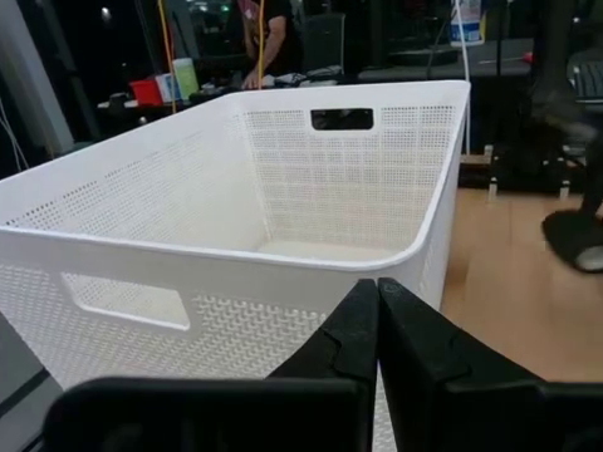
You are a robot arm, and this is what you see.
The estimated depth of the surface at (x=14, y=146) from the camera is 137.3 inches.
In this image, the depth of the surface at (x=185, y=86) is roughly 91.6 inches.
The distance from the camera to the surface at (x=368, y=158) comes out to 19.1 inches.
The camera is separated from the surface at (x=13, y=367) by 69.3 inches.
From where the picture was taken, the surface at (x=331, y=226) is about 21.7 inches away.
